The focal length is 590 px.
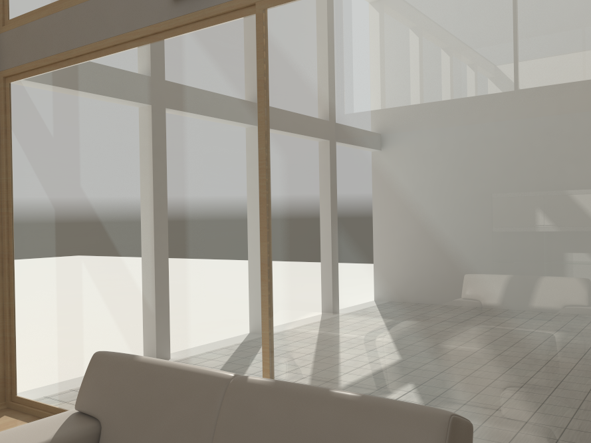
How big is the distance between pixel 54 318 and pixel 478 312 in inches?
125

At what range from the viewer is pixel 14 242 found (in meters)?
4.66

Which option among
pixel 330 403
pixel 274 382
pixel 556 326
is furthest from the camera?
pixel 556 326

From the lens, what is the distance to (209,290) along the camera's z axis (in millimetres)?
3471

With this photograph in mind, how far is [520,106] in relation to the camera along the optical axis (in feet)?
8.03

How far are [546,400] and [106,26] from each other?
3.42m

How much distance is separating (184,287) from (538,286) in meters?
2.04

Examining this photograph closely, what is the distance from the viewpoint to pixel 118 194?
393cm

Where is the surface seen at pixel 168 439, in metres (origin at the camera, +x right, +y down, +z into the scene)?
(-0.51, 0.87, 2.34)

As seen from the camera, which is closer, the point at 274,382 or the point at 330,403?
the point at 330,403

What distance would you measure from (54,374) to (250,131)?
250 cm

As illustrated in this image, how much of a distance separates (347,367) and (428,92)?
1.37 m

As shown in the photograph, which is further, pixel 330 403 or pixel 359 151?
pixel 359 151

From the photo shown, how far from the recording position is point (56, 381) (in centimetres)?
435

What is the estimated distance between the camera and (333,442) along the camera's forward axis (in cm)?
196

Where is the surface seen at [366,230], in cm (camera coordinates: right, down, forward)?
(34, 4, 285)

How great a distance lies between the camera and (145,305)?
3791mm

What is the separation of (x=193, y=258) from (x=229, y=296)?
0.35 m

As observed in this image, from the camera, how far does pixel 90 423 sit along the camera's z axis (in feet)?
8.52

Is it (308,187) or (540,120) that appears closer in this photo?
(540,120)

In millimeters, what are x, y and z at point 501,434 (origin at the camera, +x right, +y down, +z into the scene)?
(871, 898, 2504)

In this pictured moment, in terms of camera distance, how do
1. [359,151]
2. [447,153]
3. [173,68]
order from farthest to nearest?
[173,68], [359,151], [447,153]

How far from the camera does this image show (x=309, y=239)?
3.04 m
